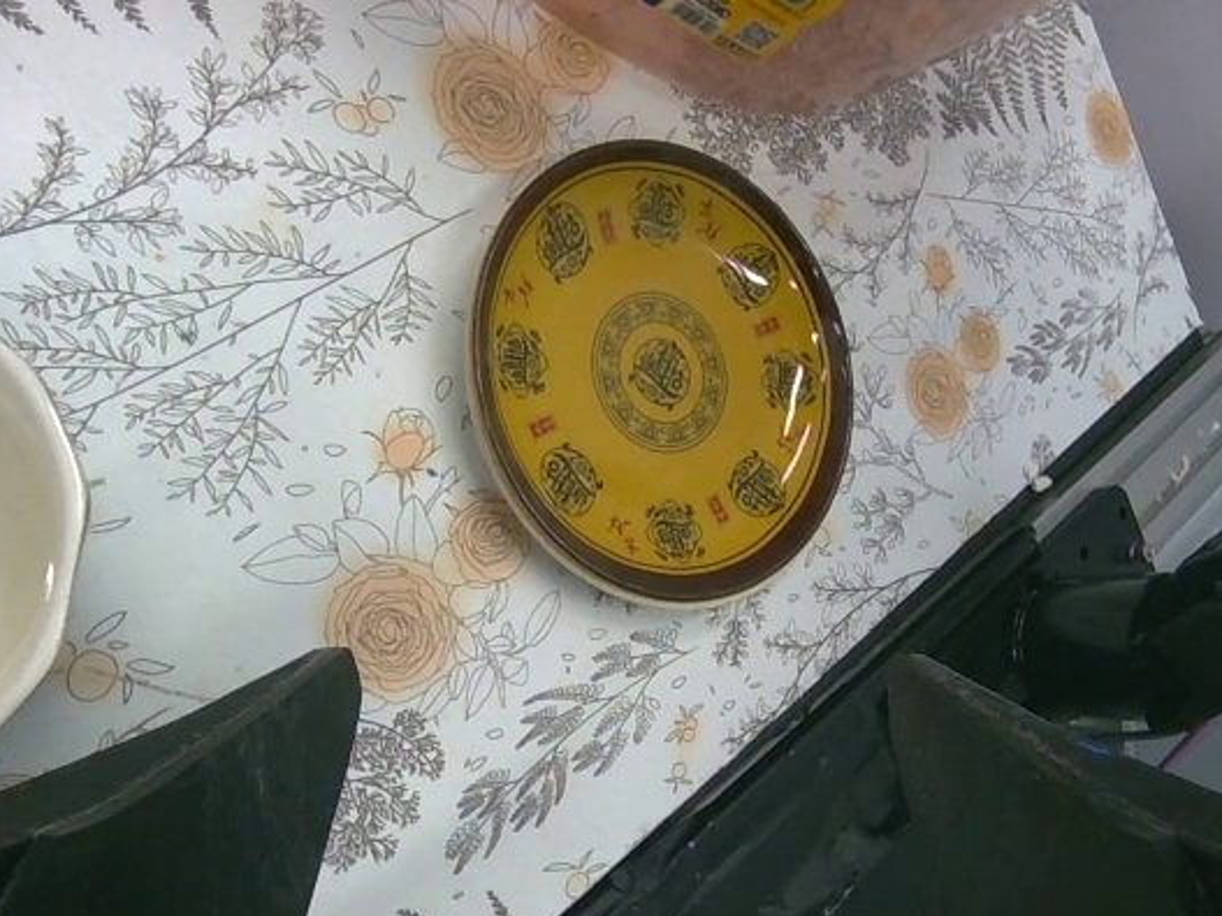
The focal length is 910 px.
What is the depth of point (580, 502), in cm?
29.1
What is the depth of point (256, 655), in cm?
24.8
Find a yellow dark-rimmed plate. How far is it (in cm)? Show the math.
Position in the image: (659, 349)
Edges: (660, 144), (660, 604)
Span in pixels = 604 − 144 = 460 px
True span ≈ 15.2 cm
Distance = focal length × true span ÷ span in pixels = 910 × 15.2 ÷ 460 = 30.1 cm
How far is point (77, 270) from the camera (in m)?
0.231
